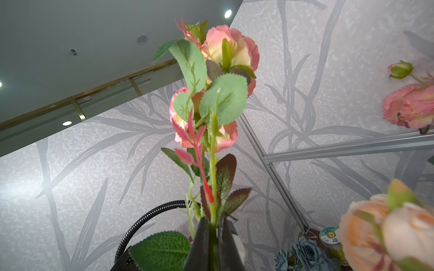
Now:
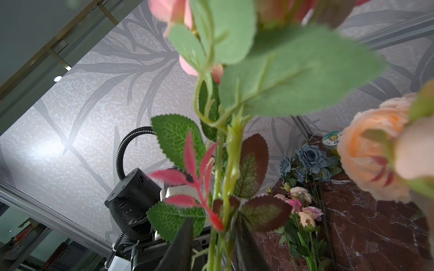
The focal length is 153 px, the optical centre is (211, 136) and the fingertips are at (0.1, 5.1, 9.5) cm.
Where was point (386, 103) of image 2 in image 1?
[375, 197]
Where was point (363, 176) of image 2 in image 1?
[366, 269]
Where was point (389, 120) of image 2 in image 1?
[380, 213]
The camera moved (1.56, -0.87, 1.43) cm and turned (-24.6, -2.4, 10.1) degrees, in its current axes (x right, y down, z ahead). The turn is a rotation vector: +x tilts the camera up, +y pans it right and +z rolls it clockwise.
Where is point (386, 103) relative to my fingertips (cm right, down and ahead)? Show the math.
Same point in image 1: (375, 197)
Lens distortion: small
Corrected for the turn = (375, 197) rotated by (24.6, 2.4, -10.1) degrees = (386, 100)
Shift in y = 100 - 103 = -3 px, too small to triangulate
Estimated depth: about 11.9 cm
Right of the camera: about 13.7 cm
Down from the camera: about -2.4 cm
Offset = (right, down, depth) - fingertips = (13.7, -2.4, 11.9) - (0.1, 5.1, 9.5) = (13.6, -7.5, 2.4) cm
Between the fingers? no
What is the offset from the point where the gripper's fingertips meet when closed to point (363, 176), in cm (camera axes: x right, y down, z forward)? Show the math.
Same point in image 1: (366, 269)
Lens distortion: small, but non-square pixels can throw off triangulation
Estimated depth: about 11.9 cm
Right of the camera: about 11.9 cm
Down from the camera: about 2.9 cm
Offset = (right, down, depth) - fingertips = (11.9, 2.9, 11.9) - (0.1, 5.1, 9.5) = (11.8, -2.2, 2.4) cm
Between the fingers? no
